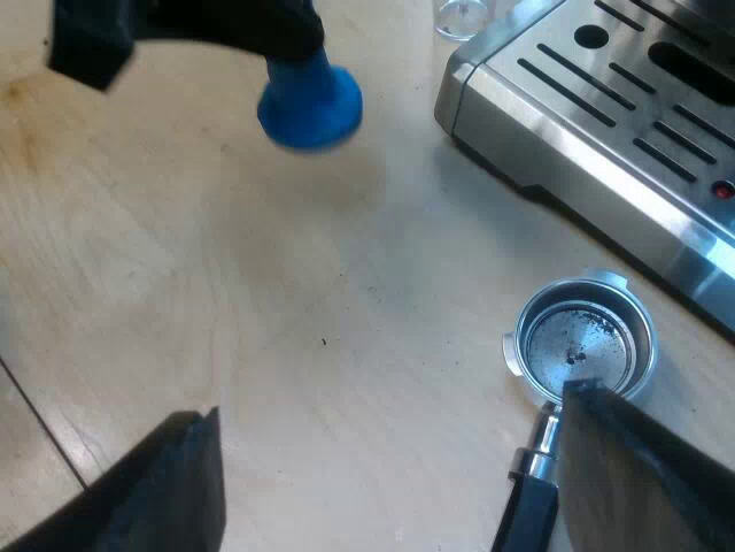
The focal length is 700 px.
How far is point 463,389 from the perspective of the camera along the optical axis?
36.3cm

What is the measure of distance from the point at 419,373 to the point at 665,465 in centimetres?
28.7

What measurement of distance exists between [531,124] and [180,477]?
0.316 m

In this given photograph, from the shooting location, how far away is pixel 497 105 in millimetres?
381

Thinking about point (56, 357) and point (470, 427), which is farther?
point (56, 357)

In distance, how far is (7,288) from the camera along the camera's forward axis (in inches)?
16.33

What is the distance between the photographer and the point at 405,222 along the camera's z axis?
1.356 feet

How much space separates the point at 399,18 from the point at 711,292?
0.935 feet

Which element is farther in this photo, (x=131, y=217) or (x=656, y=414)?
(x=131, y=217)

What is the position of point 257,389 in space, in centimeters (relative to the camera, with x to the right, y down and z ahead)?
(-6.4, 5.3, 37.2)

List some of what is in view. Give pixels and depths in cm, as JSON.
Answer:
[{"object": "holder", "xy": [583, 342], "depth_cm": 32.0}]

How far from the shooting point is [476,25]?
472 mm

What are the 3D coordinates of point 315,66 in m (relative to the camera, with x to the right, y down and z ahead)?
(-0.027, -0.096, 0.303)

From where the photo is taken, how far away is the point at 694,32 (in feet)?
1.276

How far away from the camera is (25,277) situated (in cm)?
41.7

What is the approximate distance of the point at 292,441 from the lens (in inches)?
14.07

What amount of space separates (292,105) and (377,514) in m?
0.196

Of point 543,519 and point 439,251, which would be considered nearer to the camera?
point 543,519
